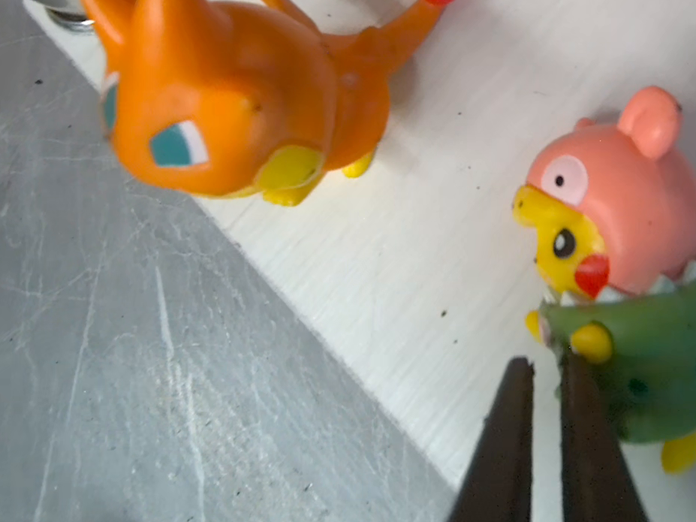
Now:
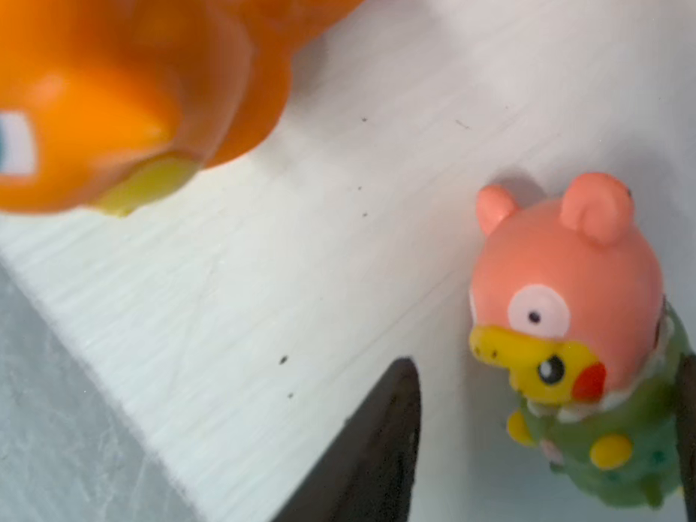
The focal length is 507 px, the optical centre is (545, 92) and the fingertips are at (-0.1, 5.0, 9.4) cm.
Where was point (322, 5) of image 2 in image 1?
[400, 35]
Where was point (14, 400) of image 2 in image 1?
[315, 399]
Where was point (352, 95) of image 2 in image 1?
[446, 97]
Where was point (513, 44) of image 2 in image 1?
[567, 13]
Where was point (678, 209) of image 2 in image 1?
out of view
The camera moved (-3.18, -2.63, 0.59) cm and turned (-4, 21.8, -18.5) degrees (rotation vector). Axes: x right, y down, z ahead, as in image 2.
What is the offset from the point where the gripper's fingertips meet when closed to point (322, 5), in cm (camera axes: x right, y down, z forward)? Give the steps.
Same point in image 1: (400, 35)
Lens distortion: small
Without the rotation = (400, 35) rotated by (4, -21.8, 18.5) degrees = (193, -105)
Disparity in x = 193 - 322 = -129 px
Pixels from centre = 193 - 545 = -352 px
Depth = (focal length · move right - pixels from centre · move ahead) / disparity = (507 · (-3.18) - (-352) · 0.59) / (-129) = (-1612.26 - (-207.68)) / (-129) = -1404.58 / (-129) = 10.9 cm
Right of the camera = (x - centre x) · depth / focal length = (322 - 545) · 10.9 / 507 = -4.8 cm
Down from the camera = (y - centre y) · depth / focal length = (5 - 92) · 10.9 / 507 = -1.9 cm
Offset = (right, down, depth) - fingertips = (-4.8, -1.9, 10.9) - (-0.1, 5.0, 9.4) = (-4.7, -6.9, 1.5) cm
Would closing now pinch that exact spot? no
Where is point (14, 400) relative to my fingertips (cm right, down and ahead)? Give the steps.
Same point in image 1: (315, 399)
Lens distortion: small, but non-square pixels can throw off triangulation
Depth by eye ≈ 13.6 cm
Right of the camera ≈ -14.3 cm
Down from the camera ≈ 7.8 cm
Offset = (right, down, depth) - fingertips = (-14.3, 7.8, 13.6) - (-0.1, 5.0, 9.4) = (-14.2, 2.8, 4.2) cm
Would closing now pinch that exact spot? no
